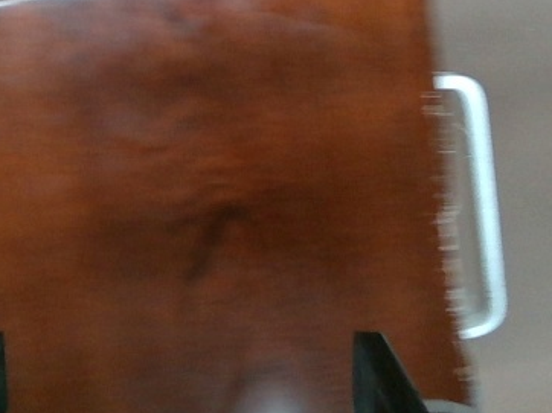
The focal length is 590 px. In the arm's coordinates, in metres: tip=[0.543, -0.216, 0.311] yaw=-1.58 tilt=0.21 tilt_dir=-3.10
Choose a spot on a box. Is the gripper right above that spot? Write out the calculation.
Box: at (168, 209)
Going straight down, the gripper lands at: (191, 187)
Offset right in the picture ≈ -0.011 m
Offset up in the picture ≈ -0.011 m
Picture right, in the arm's axes = (cos(yaw), sin(yaw)) = (cos(-1.58), sin(-1.58)) = (-0.009, -1.000)
Picture up, in the arm's axes = (-sin(yaw), cos(yaw)) = (1.000, -0.009)
Move = offset right × picture right + offset up × picture up = -0.011 × (-0.009, -1.000) + (-0.011) × (1.000, -0.009) = (-0.011, 0.011) m
Target = tip + move = (0.543, -0.216) + (-0.011, 0.011) = (0.532, -0.205) m
Length of the move = √((-0.011)² + 0.011²) = 0.016 m
Lined up (within 0.02 m)? 0.016 < 0.02, so yes
